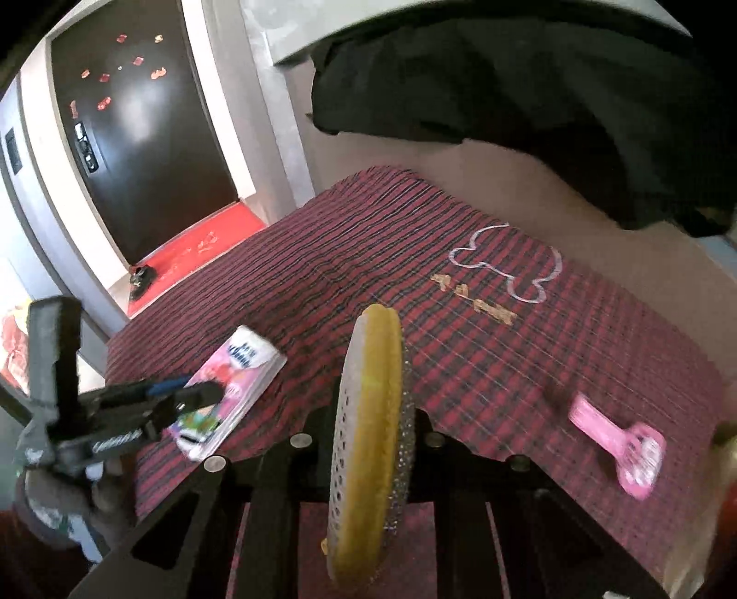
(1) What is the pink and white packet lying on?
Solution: The dark red striped cloth
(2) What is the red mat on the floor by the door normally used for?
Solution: It is used for wiping shoes before coming in.
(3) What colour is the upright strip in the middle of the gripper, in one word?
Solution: Yellow
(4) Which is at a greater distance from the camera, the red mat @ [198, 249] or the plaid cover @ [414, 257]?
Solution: The red mat
